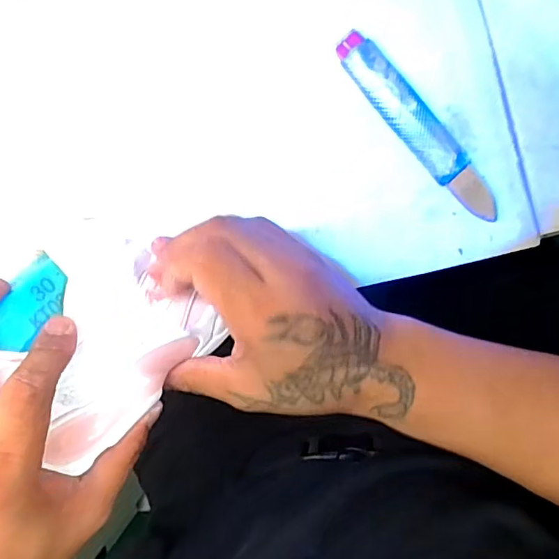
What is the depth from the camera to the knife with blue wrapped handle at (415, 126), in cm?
37.5
